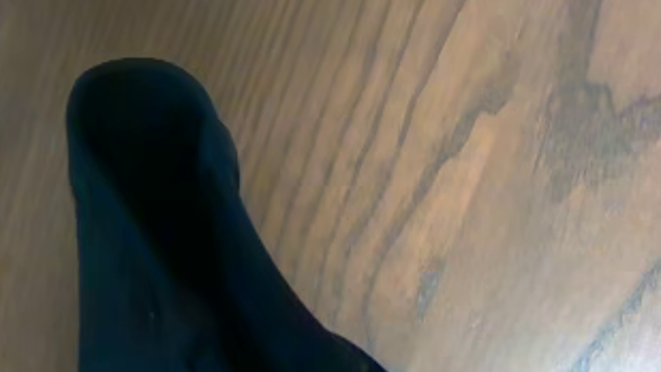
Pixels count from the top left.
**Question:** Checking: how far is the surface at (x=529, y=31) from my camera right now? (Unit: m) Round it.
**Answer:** 0.24 m

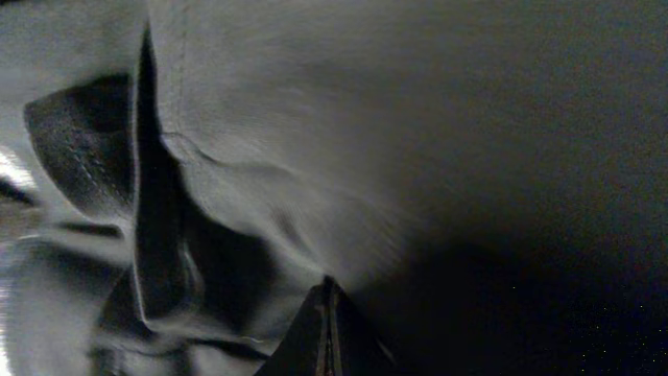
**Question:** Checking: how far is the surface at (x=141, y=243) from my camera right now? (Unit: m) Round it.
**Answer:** 0.12 m

